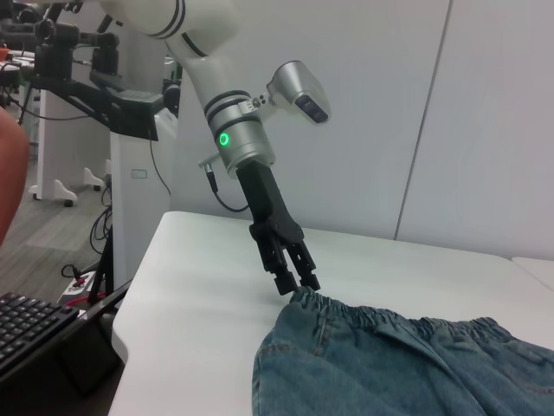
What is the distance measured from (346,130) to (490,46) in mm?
251

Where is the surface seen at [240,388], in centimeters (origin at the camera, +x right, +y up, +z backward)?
(-3.5, -14.9, -43.7)

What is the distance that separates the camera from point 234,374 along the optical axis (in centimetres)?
45.4

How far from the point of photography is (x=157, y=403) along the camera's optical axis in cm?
40.1

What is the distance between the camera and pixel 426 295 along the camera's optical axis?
70.1 cm

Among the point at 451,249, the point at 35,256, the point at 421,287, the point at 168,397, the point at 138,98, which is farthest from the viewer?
the point at 35,256

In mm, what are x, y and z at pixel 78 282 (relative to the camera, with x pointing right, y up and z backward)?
(-893, -322, -2307)

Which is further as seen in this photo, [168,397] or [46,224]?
[46,224]

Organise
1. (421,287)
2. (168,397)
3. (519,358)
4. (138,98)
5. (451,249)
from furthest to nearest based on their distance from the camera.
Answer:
(138,98) > (451,249) > (421,287) > (519,358) > (168,397)

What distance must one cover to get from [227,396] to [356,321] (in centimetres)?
17.5

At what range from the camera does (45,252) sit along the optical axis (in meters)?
2.715

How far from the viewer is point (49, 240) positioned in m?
2.883

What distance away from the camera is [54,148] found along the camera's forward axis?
359.7 cm

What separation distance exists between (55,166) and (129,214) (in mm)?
2101

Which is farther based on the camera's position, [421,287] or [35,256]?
[35,256]

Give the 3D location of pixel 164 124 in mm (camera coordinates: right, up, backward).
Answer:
(-410, 293, -1816)

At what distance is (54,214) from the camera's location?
3314mm

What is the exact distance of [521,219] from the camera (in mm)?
915

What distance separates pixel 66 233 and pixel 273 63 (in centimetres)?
253.4

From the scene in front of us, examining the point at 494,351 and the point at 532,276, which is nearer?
the point at 494,351

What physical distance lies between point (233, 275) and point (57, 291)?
1926 millimetres

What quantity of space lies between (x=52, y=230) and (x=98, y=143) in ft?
3.980

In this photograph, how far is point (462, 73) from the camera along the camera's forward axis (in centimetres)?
82.9
